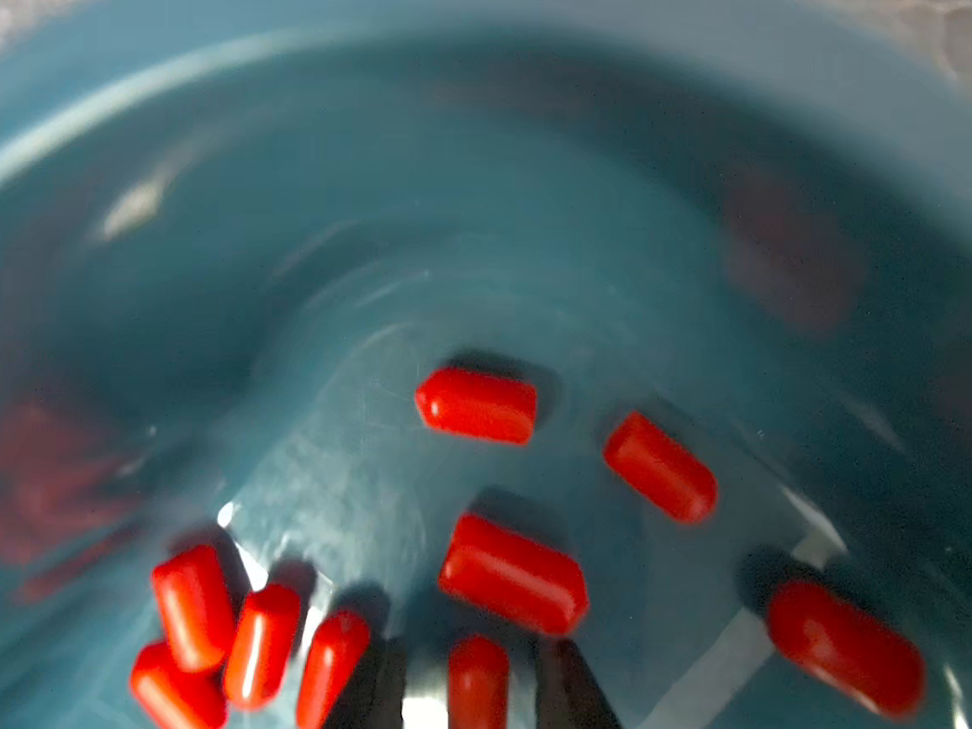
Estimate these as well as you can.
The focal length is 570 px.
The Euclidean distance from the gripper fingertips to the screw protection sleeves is 2.1 centimeters.
